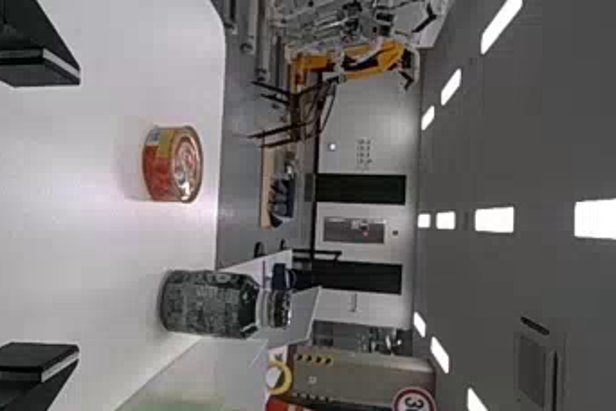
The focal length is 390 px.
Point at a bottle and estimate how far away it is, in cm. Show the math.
Position in the image: (217, 305)
Opposite edges: (160, 297), (289, 312)
Size in the image = √((289 - 160)² + (312 - 297)²) = 130 px
Actual size ≈ 13.3 cm
Depth = focal length × actual size / size in the image = 390 × 13.3 / 130 = 39.9 cm
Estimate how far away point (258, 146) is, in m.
4.244
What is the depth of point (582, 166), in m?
2.996
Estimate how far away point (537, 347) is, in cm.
341.1
